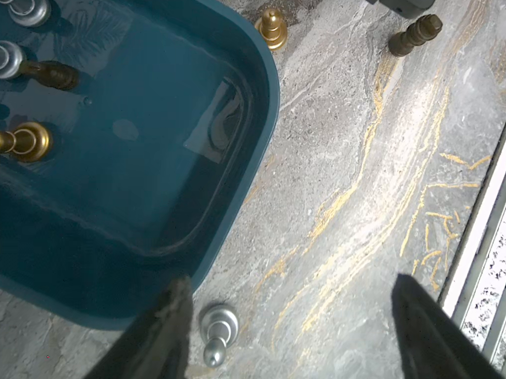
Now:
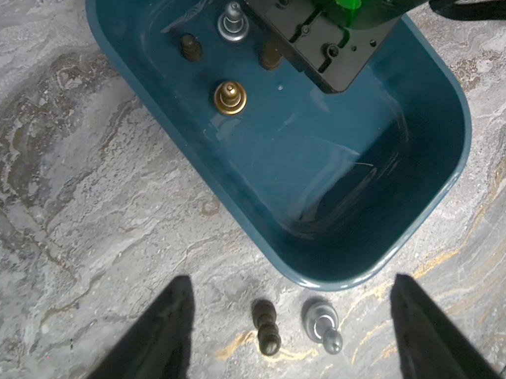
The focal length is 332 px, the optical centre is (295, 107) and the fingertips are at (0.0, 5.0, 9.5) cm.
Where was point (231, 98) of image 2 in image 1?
[24, 144]
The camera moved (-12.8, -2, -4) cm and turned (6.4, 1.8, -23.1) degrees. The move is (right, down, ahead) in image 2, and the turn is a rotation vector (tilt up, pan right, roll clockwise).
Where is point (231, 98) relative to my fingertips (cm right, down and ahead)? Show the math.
Match in image 1: (24, 144)
Lens distortion: small
Without the rotation = (24, 144) rotated by (-6.4, -1.8, 23.1) degrees = (6, 67)
Disparity in x = 6 − 231 = -225 px
Pixels from centre = 6 − 295 = -289 px
Depth = (focal length × move right − pixels from centre × move ahead) ÷ disparity = (332 × (-12.8) − (-289) × (-4)) ÷ (-225) = (-4249.6 − 1156) ÷ (-225) = -5405.6 ÷ (-225) = 24.0 cm
Right of the camera = (x − centre x) × depth ÷ focal length = (231 − 295) × 24.0 ÷ 332 = -4.6 cm
Down from the camera = (y − centre y) × depth ÷ focal length = (98 − 107) × 24.0 ÷ 332 = -0.7 cm
Offset = (right, down, depth) − fingertips = (-4.6, -0.7, 24.0) − (0.0, 5.0, 9.5) = (-4.6, -5.7, 14.5) cm
Is that point where the fingertips would close? no
